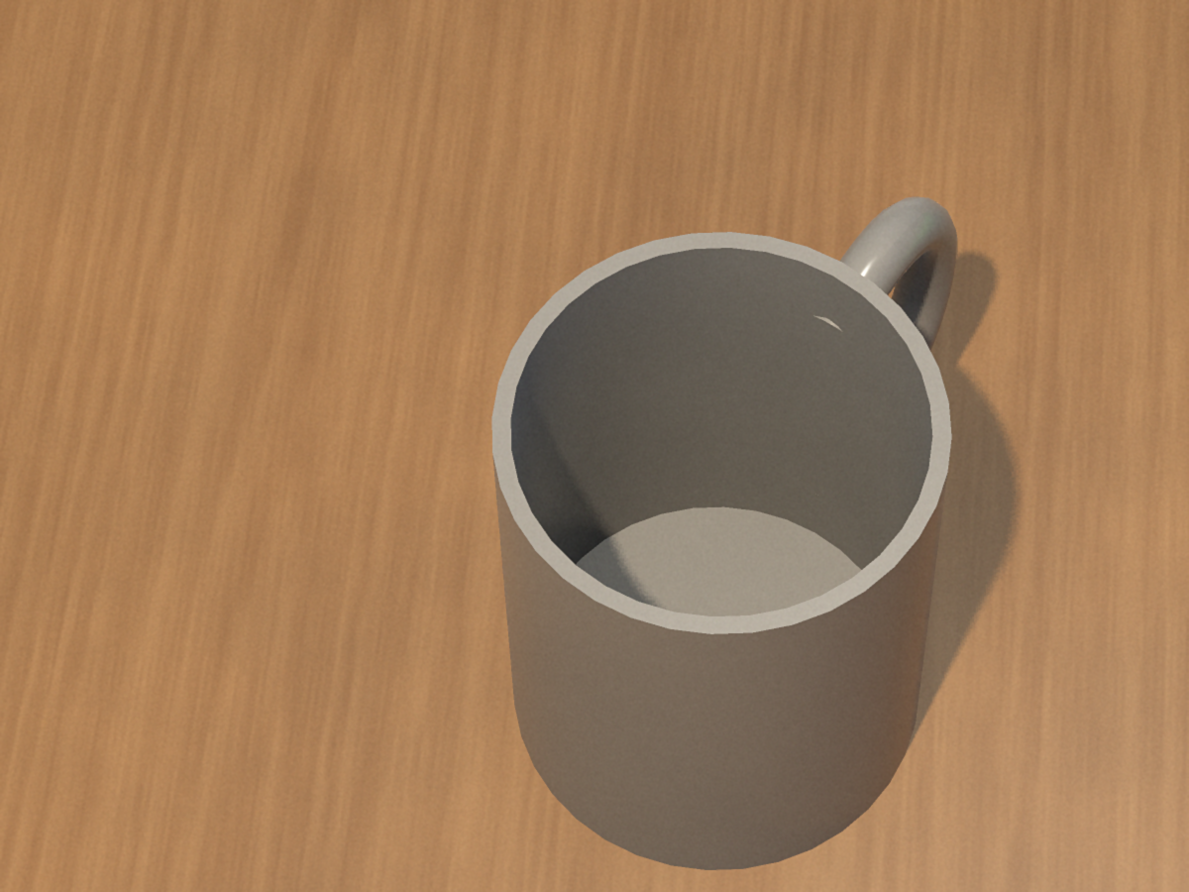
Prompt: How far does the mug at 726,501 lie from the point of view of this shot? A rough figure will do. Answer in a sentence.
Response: The depth is 71 centimetres.

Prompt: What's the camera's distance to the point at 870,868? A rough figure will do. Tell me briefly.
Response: Close to 68 centimetres.

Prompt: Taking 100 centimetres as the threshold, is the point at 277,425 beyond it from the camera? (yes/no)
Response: No.

